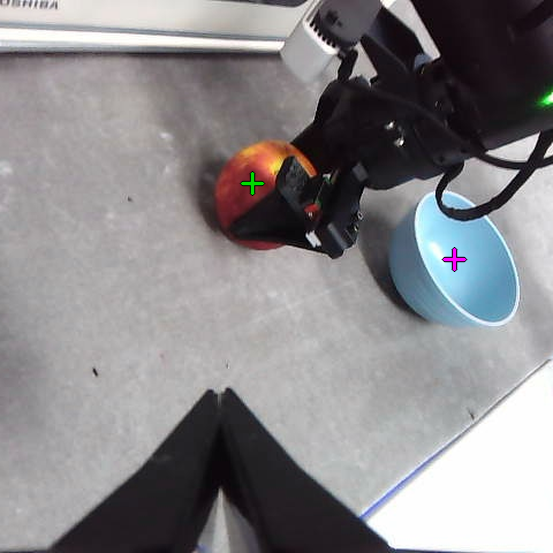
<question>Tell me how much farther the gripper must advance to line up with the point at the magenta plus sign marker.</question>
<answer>about 36.4 cm</answer>
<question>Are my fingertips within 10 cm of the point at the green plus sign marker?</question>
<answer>no</answer>
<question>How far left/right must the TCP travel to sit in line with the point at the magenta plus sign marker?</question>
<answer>right: 21.9 cm</answer>
